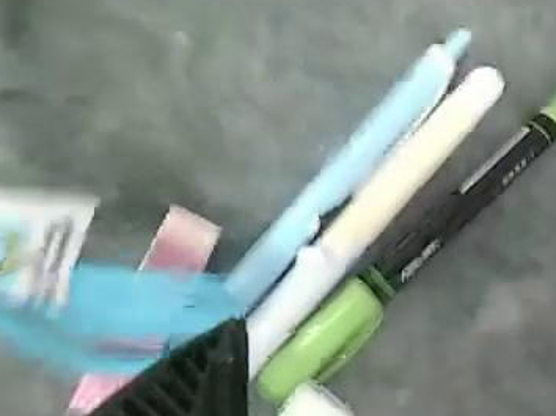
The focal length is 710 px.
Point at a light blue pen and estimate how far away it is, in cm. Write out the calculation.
Location: (415, 94)
Edges: (234, 296), (470, 33)
Span in the image = √((470 − 234)² + (296 − 33)²) = 353 px
Physical span ≈ 10.7 cm
Distance = focal length × physical span ÷ span in the image = 710 × 10.7 ÷ 353 = 21.5 cm
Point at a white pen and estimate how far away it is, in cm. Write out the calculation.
Location: (321, 264)
Edges: (351, 202), (381, 229)
Span in the image = √((381 − 351)² + (229 − 202)²) = 40 px
Physical span ≈ 1.2 cm
Distance = focal length × physical span ÷ span in the image = 710 × 1.2 ÷ 40 = 21.3 cm
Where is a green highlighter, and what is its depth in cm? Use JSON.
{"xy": [346, 322], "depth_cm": 20.4}
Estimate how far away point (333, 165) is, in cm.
20.8
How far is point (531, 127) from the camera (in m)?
0.21
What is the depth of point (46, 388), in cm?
20.3
